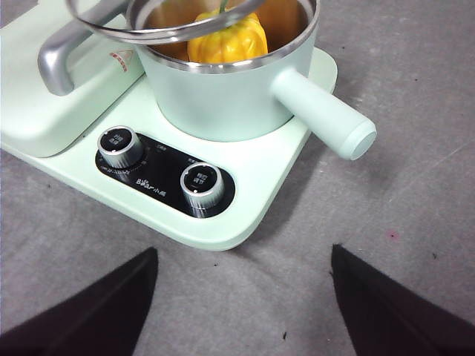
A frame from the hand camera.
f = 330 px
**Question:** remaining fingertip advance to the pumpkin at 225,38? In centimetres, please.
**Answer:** 22.7 cm forward.

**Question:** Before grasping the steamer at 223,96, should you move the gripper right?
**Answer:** No

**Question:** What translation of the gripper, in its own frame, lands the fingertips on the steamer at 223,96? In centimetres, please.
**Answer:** Go 1.6 cm left, 3.6 cm up and 15.9 cm forward.

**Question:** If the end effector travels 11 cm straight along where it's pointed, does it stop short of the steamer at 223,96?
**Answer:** Yes

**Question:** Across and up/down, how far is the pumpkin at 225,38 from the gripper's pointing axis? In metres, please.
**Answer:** Go 0.016 m left and 0.079 m up.

